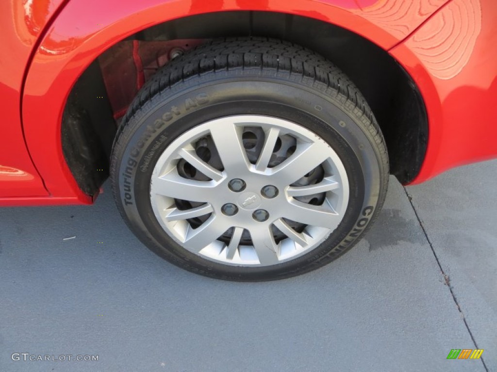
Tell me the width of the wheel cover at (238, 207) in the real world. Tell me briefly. Best guess: 0.43 m.
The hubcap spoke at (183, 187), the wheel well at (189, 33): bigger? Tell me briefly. The wheel well comes out bigger.
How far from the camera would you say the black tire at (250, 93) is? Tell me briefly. Somewhere near 1.25 m.
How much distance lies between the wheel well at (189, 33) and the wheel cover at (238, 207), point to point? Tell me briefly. It comes to 0.38 m.
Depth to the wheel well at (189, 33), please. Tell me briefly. It's 1.34 m away.
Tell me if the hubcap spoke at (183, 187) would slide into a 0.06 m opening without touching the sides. Yes
